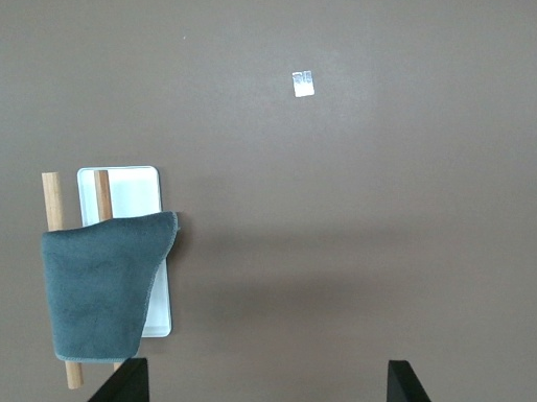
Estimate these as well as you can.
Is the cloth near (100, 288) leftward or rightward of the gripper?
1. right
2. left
2.
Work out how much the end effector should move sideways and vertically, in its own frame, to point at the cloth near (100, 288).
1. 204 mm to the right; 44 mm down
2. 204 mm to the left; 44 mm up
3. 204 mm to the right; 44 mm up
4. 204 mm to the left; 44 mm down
4.
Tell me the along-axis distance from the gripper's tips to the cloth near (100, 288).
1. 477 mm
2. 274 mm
2.
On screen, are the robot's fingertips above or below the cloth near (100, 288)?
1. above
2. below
2.
